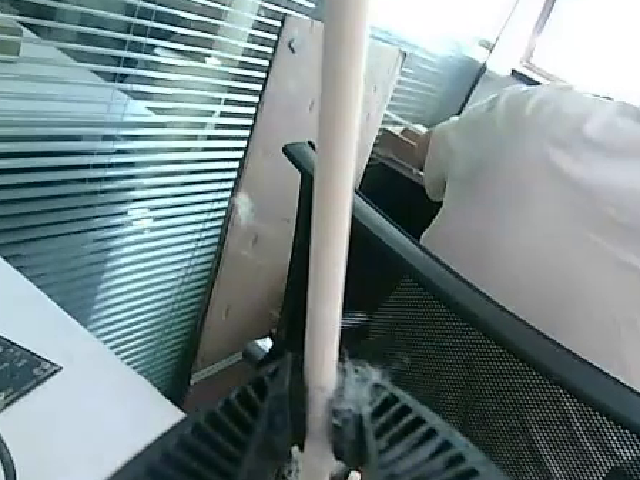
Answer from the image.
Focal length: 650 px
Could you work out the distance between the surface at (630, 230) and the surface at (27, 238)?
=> Around 0.726 metres.
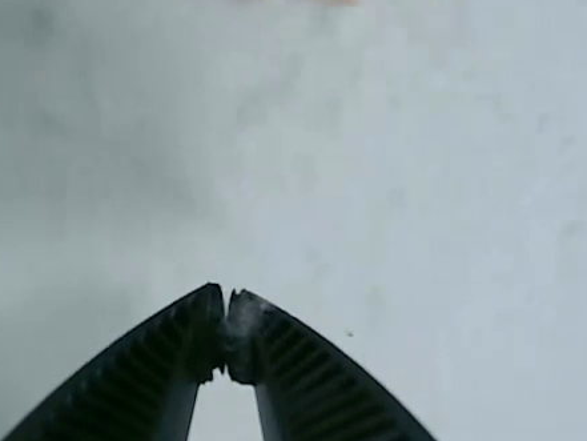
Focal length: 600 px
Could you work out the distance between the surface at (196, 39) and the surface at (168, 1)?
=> Around 0.011 metres.
